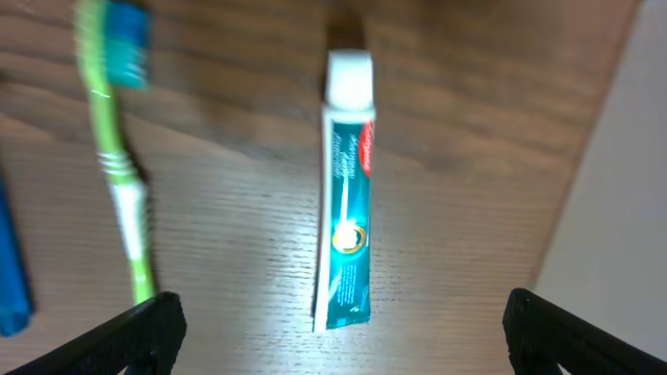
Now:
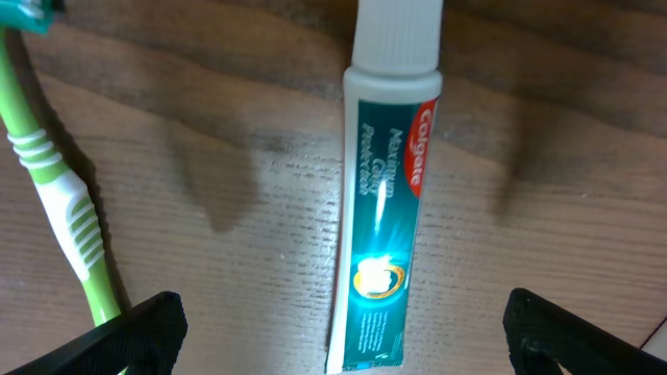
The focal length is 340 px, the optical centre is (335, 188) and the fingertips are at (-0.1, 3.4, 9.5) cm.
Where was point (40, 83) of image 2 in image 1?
[127, 120]
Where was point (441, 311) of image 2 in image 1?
[394, 272]
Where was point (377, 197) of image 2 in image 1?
[345, 178]
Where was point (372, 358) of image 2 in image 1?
[348, 313]
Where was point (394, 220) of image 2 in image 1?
[355, 194]
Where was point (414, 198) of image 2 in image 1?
[367, 179]
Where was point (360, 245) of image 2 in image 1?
[336, 212]
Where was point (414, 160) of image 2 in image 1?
[365, 155]
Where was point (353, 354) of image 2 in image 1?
[334, 307]
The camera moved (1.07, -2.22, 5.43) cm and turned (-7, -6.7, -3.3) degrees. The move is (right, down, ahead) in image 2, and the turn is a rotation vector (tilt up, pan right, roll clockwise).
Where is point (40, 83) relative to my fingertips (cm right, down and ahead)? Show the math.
Same point in image 1: (127, 120)
Lens distortion: small
With the camera's turn undone = (127, 120) rotated by (7, 6.7, 3.3) degrees = (178, 71)
Disparity in x = 178 - 40 = 138 px
Pixels from centre = 178 - 335 = -157 px
Depth = (focal length * move right - pixels from centre * move ahead) / disparity = (340 * 1.07 - (-157) * 5.43) / 138 = (363.8 - (-852.51)) / 138 = 1216.31 / 138 = 8.8 cm
Right of the camera = (x - centre x) * depth / focal length = (40 - 335) * 8.8 / 340 = -7.6 cm
Down from the camera = (y - centre y) * depth / focal length = (83 - 188) * 8.8 / 340 = -2.7 cm
From the fingertips = (right, down, depth) - fingertips = (-7.6, -2.7, 8.8) - (-0.1, 3.4, 9.5) = (-7.5, -6.1, -0.7) cm
Between the fingers? no
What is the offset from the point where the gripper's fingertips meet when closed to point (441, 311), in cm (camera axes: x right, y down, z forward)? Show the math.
Same point in image 1: (394, 272)
Lens distortion: small
With the camera's turn undone = (394, 272) rotated by (7, 6.7, 3.3) degrees = (430, 235)
Disparity in y = 235 - 311 = -76 px
Pixels from centre = 235 - 188 = 47 px
Depth = (focal length * move down - pixels from centre * move ahead) / disparity = (340 * (-2.22) - 47 * 5.43) / (-76) = (-754.8 - 255.21) / (-76) = -1010.01 / (-76) = 13.3 cm
Right of the camera = (x - centre x) * depth / focal length = (441 - 335) * 13.3 / 340 = 4.1 cm
Down from the camera = (y - centre y) * depth / focal length = (311 - 188) * 13.3 / 340 = 4.8 cm
From the fingertips = (right, down, depth) - fingertips = (4.1, 4.8, 13.3) - (-0.1, 3.4, 9.5) = (4.2, 1.4, 3.8) cm
Between the fingers? no
